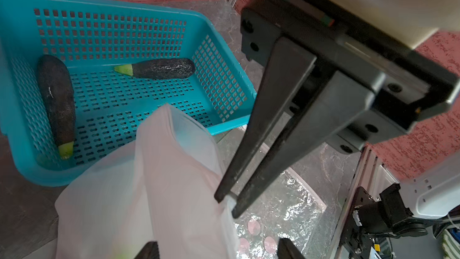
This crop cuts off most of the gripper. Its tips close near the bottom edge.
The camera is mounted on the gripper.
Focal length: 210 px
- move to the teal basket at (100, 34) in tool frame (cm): left 20.4, then up 6.6, then forward 32.9
